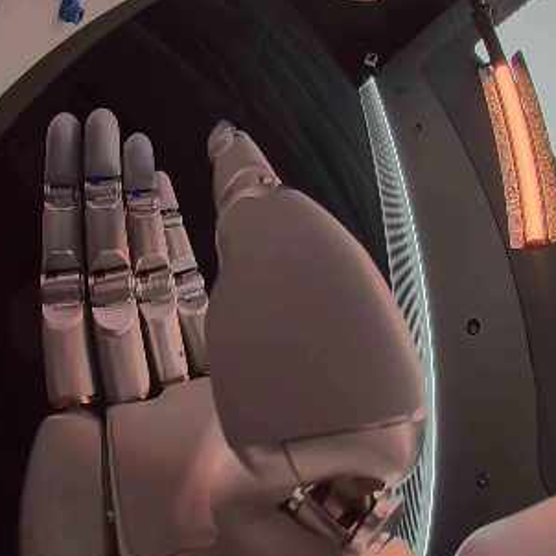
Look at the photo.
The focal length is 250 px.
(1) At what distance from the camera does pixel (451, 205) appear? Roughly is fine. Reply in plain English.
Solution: The estimated depth of pixel (451, 205) from the camera is 150 cm.
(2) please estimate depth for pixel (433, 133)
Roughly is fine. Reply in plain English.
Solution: From where the picture was taken, pixel (433, 133) is about 173 cm away.
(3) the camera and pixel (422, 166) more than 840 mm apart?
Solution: Yes
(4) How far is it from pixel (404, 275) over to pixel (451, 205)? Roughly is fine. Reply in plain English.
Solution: Pixel (404, 275) and pixel (451, 205) are 52 cm apart.
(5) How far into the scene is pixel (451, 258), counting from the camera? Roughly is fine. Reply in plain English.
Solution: Pixel (451, 258) lies at roughly 143 cm from the camera.
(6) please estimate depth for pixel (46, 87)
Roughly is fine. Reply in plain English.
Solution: The estimated depth of pixel (46, 87) from the camera is 18 cm.
